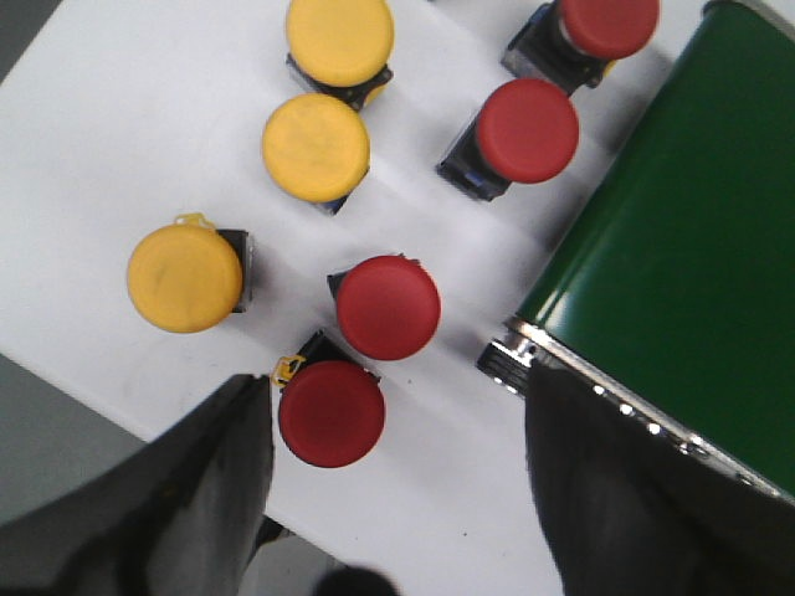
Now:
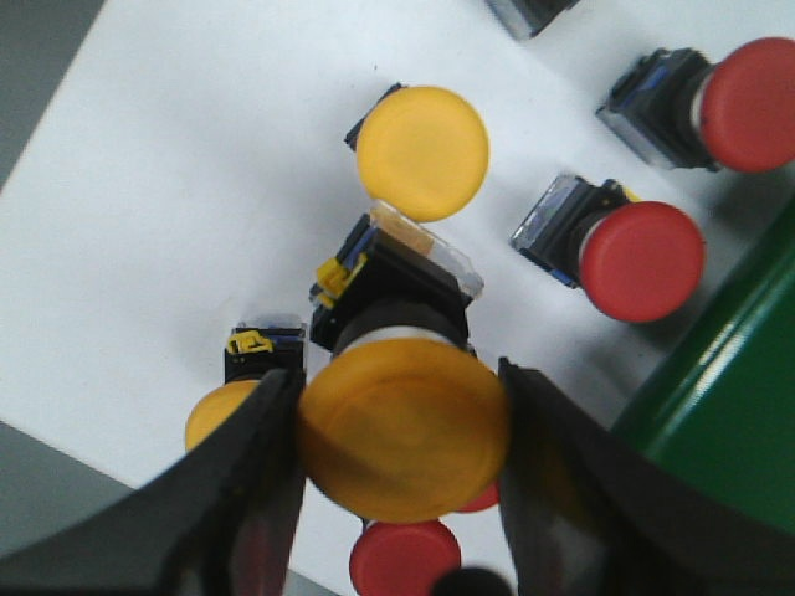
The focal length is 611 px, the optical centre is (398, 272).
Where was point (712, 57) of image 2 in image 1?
hidden
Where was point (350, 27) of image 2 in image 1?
out of view
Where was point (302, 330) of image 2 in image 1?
[246, 233]
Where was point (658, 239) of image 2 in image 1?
[538, 105]
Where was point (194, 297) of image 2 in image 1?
[149, 208]
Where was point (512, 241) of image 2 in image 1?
[436, 169]
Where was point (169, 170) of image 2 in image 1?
[134, 93]
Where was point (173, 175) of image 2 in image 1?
[137, 97]
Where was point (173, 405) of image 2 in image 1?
[122, 312]
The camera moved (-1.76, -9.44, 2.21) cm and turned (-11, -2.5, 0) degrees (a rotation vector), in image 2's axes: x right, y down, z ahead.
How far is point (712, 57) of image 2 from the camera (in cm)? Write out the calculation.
Match in image 1: hidden, so can't triangulate
Depth ≈ 25.2 cm
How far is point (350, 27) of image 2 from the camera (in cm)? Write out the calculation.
Match in image 1: out of view, so can't triangulate
Depth ≈ 23.7 cm
